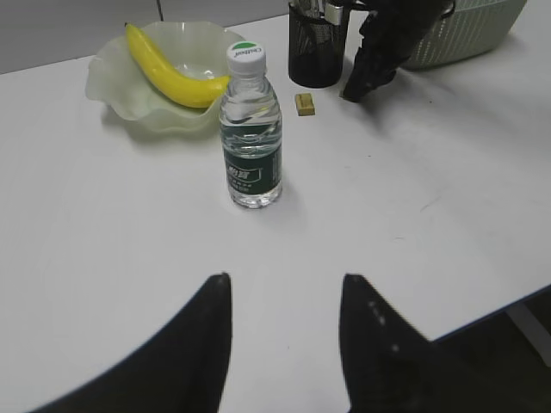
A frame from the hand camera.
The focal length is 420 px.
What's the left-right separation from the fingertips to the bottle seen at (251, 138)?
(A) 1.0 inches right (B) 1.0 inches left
B
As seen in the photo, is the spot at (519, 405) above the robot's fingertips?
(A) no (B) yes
A
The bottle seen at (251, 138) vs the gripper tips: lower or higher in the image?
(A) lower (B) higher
B
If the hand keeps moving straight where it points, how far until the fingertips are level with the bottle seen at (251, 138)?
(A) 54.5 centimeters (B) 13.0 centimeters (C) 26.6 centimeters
C
